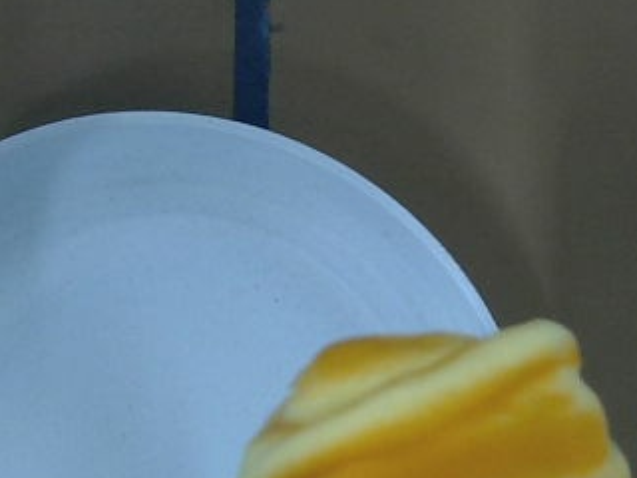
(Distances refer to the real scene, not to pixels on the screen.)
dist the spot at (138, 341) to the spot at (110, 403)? about 20 millimetres
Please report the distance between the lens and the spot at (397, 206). about 234 millimetres
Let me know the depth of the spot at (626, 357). about 258 millimetres
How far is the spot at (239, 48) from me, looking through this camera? about 261 millimetres
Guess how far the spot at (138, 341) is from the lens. about 266 millimetres
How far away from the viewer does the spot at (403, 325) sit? about 255 millimetres
